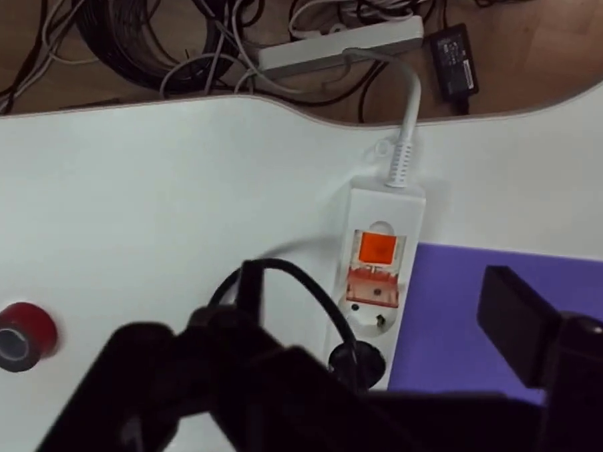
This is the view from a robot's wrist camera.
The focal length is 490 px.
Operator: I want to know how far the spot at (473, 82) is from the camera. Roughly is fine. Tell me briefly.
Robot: Looks like 99 cm.
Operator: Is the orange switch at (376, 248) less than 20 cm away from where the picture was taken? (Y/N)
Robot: N.
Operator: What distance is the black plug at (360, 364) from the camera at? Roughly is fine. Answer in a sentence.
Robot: It's 33 cm away.
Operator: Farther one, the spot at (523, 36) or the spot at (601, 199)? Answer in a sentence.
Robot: It's the spot at (523, 36).
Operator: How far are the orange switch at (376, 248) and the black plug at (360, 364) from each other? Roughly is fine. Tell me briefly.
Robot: approx 8 cm
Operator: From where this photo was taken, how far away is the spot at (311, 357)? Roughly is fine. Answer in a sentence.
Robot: I'd estimate 10 cm.
